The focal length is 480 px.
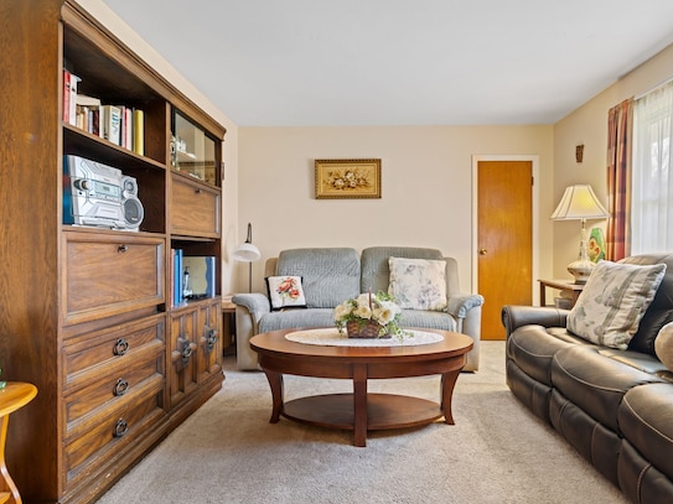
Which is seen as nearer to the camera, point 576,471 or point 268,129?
point 576,471

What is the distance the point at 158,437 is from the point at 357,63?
8.82 ft

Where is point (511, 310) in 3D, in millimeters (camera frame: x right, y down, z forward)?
(1143, 381, 3065)

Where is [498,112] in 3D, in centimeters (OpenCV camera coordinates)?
(157, -135, 453)

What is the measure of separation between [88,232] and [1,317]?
1.29 ft

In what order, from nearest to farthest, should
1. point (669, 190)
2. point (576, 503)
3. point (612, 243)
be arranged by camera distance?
1. point (576, 503)
2. point (669, 190)
3. point (612, 243)

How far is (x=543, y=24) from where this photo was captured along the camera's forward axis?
278 centimetres

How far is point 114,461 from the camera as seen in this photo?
1963mm

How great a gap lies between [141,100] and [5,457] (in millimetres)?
1722

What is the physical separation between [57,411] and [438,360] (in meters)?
1.60

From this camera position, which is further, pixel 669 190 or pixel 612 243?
pixel 612 243

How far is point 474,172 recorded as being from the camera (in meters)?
4.97

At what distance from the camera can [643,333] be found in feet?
7.76

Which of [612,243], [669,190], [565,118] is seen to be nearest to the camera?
[669,190]

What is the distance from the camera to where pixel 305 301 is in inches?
174

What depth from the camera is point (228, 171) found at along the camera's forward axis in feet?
16.1

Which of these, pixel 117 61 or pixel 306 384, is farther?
pixel 306 384

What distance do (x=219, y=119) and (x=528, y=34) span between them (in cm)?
292

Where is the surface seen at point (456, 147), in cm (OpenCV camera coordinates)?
(128, -110, 500)

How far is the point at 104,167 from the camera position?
2.02m

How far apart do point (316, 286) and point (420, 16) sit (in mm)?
2552

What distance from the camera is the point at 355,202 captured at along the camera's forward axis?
5.04 meters

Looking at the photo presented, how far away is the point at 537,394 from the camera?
2542 millimetres
